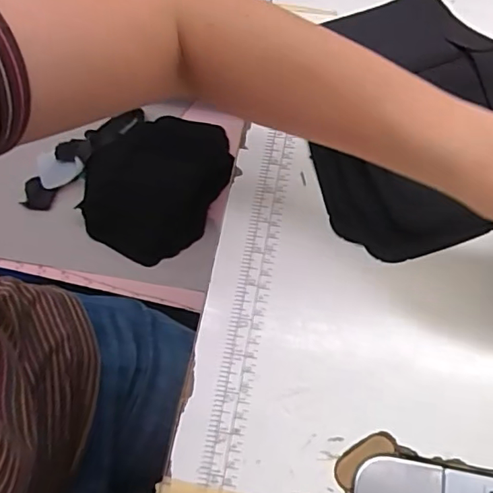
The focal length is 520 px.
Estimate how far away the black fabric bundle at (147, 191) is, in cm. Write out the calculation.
Edge pixels: (84, 175), (231, 175)
Actual span: about 23.0 cm
Apparent span = 231 - 84 = 147 px
Distance = focal length * actual span / apparent span = 520 * 23.0 / 147 = 81.4 cm
